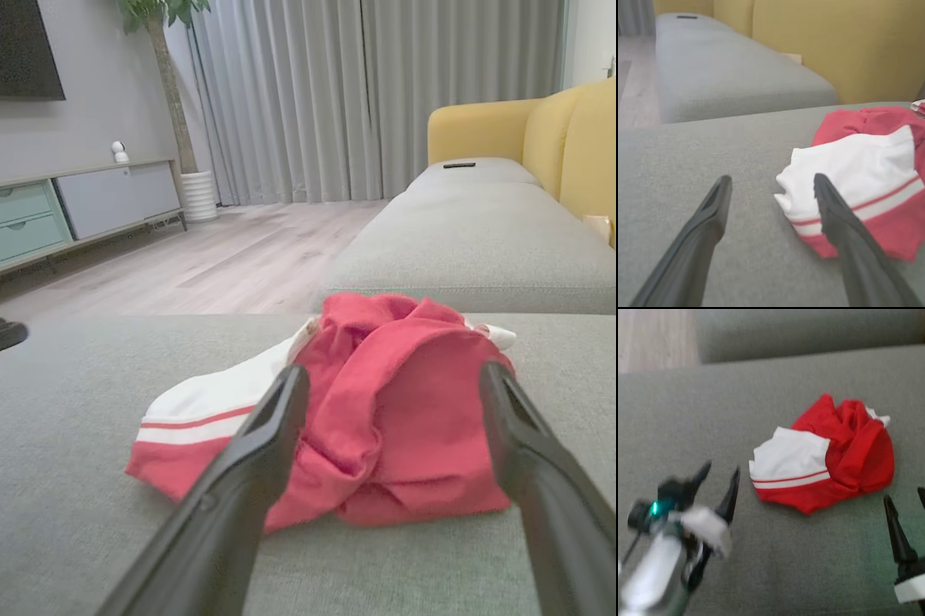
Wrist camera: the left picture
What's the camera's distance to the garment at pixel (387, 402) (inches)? 7.9
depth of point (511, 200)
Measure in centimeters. 107.4
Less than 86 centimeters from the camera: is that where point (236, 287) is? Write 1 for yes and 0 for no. 0
